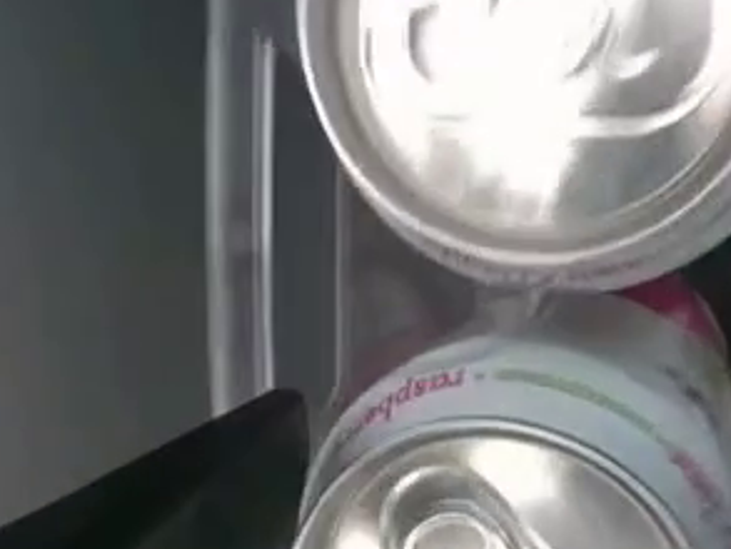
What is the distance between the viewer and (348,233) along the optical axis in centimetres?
23.7

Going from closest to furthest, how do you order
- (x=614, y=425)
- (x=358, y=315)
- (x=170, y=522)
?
1. (x=170, y=522)
2. (x=614, y=425)
3. (x=358, y=315)

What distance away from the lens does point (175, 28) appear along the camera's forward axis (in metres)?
0.252

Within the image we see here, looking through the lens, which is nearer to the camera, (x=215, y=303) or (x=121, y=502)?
(x=121, y=502)

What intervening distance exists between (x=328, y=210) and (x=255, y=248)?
0.086 ft

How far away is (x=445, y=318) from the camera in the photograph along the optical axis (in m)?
0.226

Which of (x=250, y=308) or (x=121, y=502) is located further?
(x=250, y=308)

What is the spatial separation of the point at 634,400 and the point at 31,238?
23.4cm

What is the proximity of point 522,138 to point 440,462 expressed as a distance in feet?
0.130

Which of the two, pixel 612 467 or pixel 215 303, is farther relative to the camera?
pixel 215 303

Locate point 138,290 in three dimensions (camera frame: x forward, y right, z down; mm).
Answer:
(268, -69, 5)

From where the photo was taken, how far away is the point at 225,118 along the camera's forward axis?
248 mm

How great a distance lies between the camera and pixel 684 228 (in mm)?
83

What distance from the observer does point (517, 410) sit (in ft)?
0.309

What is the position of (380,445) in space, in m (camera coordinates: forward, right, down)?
(0.100, 0.002, 0.021)

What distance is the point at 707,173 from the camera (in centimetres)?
8.0

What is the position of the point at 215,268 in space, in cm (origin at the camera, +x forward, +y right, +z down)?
(25.6, -4.4, -0.2)

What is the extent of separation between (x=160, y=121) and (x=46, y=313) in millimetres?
76

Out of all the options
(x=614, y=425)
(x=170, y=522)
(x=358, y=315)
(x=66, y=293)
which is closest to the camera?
(x=170, y=522)

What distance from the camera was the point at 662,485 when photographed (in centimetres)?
8.9

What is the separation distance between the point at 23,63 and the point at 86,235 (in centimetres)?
5.7

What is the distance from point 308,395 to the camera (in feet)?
0.814
